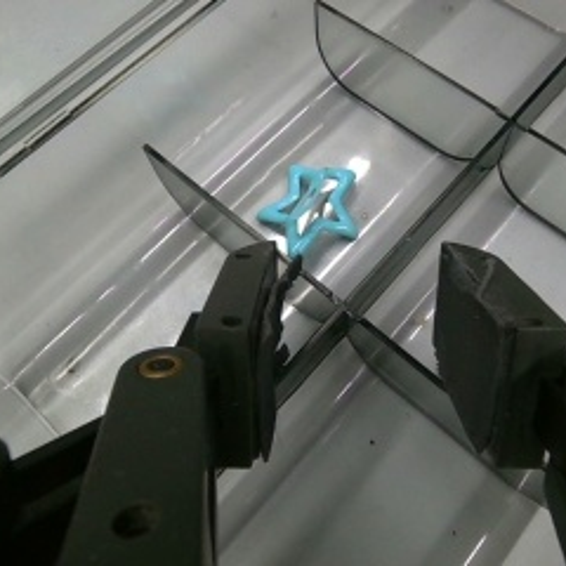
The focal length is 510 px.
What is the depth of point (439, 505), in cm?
10.9
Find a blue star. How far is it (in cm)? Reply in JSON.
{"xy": [300, 213], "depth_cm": 13.1}
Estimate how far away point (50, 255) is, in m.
0.134
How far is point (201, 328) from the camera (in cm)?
6.5
